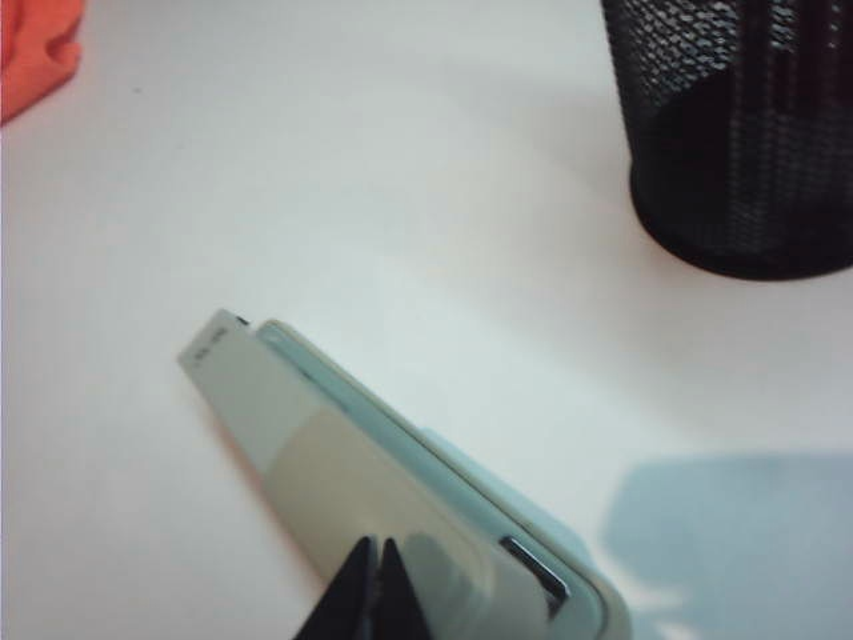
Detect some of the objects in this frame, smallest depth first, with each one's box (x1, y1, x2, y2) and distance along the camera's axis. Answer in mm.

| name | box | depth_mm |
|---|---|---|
| black mesh pen holder | [602, 0, 853, 280] | 131 |
| orange cloth | [1, 0, 84, 123] | 411 |

